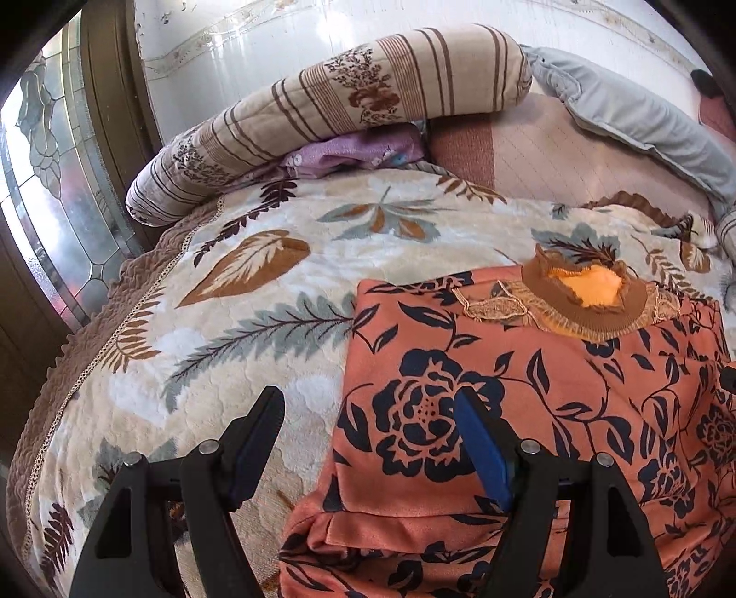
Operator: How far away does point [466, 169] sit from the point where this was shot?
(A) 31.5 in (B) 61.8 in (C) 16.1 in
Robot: C
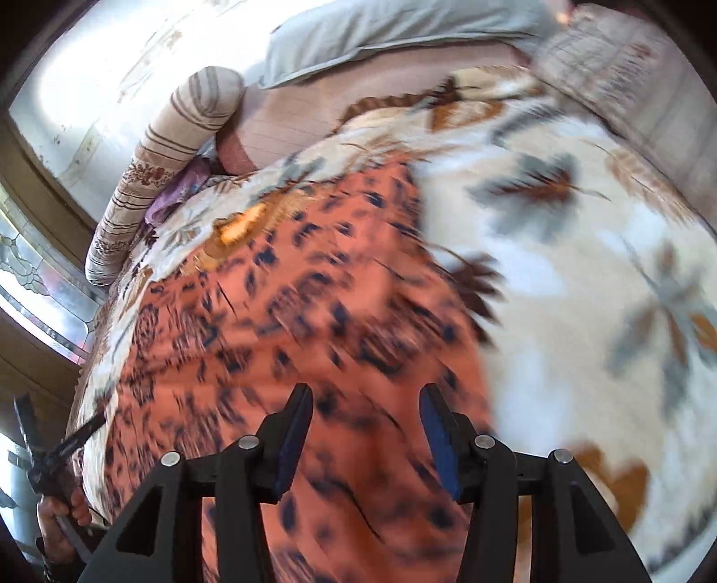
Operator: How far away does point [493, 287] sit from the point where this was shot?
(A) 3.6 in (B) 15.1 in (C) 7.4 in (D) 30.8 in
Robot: C
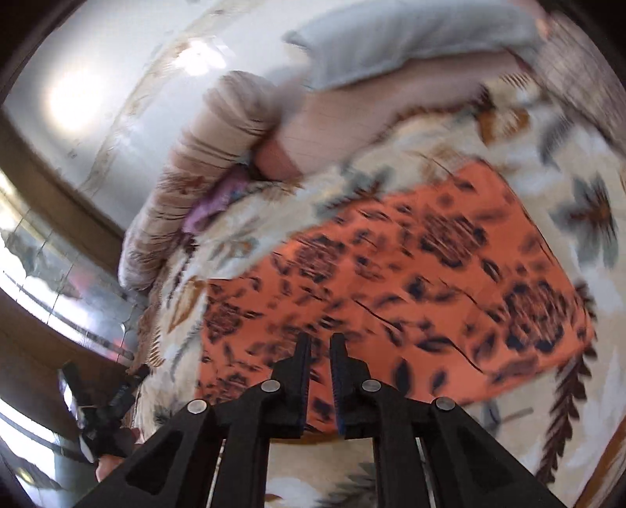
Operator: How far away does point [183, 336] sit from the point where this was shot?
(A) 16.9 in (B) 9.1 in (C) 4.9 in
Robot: A
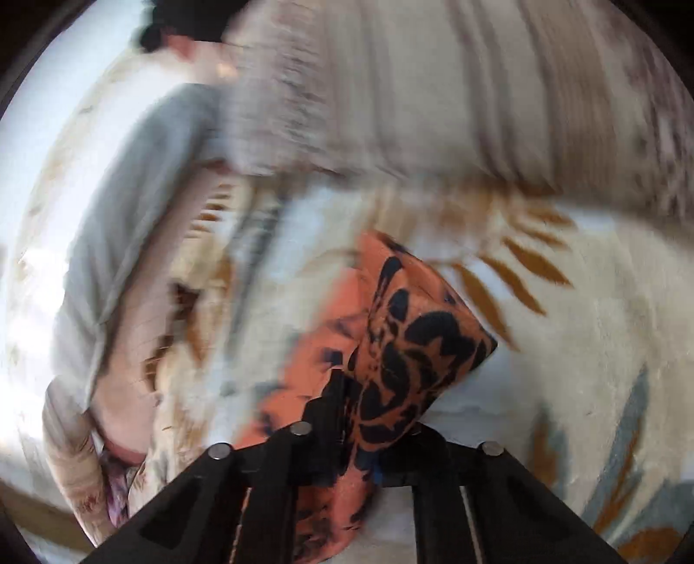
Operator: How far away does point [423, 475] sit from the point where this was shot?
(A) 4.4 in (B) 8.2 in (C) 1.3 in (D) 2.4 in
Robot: D
